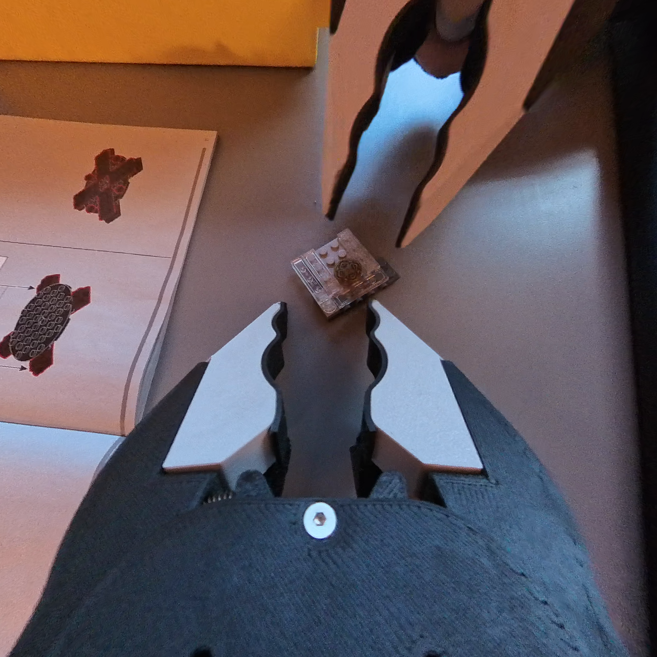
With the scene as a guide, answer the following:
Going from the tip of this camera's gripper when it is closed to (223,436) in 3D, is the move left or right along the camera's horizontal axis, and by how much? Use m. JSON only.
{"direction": "left", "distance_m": 0.026}

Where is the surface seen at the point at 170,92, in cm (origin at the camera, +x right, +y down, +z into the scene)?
(-11.5, -17.2, 20.1)

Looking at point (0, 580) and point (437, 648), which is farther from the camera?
point (0, 580)

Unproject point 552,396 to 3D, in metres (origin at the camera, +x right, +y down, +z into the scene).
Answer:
(0.115, 0.035, 0.142)

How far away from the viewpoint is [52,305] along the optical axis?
0.155 metres

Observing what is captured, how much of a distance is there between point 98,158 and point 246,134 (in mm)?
100

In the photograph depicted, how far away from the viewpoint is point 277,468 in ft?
0.436

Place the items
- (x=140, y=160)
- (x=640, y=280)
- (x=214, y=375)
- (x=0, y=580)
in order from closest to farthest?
1. (x=214, y=375)
2. (x=0, y=580)
3. (x=640, y=280)
4. (x=140, y=160)

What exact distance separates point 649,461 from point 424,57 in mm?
232

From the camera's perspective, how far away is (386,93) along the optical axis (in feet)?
0.652

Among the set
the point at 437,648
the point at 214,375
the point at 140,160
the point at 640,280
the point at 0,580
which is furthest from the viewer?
the point at 140,160

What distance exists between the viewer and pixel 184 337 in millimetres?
153

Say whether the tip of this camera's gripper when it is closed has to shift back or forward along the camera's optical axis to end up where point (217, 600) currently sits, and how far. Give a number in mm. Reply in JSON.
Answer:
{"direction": "back", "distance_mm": 111}

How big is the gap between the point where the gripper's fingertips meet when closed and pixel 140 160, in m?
0.162

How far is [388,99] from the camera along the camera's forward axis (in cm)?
19.8

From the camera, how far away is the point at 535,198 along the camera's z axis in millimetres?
174

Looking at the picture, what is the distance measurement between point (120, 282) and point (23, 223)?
8.0 centimetres

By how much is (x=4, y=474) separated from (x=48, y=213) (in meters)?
0.149

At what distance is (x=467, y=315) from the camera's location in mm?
154

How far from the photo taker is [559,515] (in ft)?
0.177

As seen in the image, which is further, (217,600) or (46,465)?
(46,465)

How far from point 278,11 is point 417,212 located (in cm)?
17.2

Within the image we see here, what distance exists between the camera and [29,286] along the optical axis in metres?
0.158

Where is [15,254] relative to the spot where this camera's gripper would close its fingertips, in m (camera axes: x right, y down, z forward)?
(-0.187, -0.030, 0.012)

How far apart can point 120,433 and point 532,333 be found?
222 mm

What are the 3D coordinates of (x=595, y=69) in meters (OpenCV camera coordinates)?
(0.196, -0.190, 0.202)

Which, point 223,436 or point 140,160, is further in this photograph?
point 140,160
